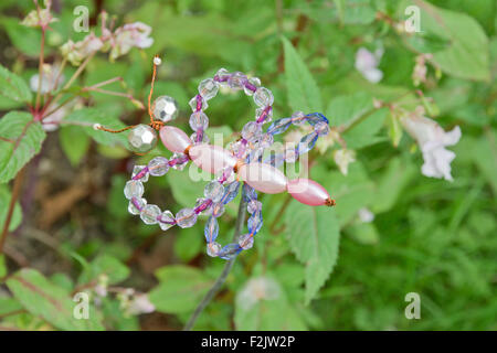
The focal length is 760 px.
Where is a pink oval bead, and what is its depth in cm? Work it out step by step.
Pixel: (263, 178)
Edge pixels: (239, 169), (285, 185)
Span in pixels = √((285 - 239)² + (185 - 169)²) = 49 px
Real span ≈ 1.5 cm
Depth = focal length × real span / span in pixels = 760 × 1.5 / 49 = 23.3 cm
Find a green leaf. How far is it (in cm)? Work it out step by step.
Pixel: (313, 243)
Edge pixels: (308, 206), (315, 296)
Span in pixels = √((315 - 308)² + (296 - 206)²) = 90 px
Real span ≈ 3.6 cm
Depth = focal length × real span / span in pixels = 760 × 3.6 / 90 = 30.4 cm
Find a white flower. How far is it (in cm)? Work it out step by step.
Pixel: (433, 145)
Edge pixels: (415, 115), (452, 180)
Span in pixels = √((452 - 415)² + (180 - 115)²) = 75 px
Real span ≈ 3.0 cm
Depth = focal length × real span / span in pixels = 760 × 3.0 / 75 = 30.4 cm
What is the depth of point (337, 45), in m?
0.372
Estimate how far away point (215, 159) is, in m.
0.226
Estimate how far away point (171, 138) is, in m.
0.230
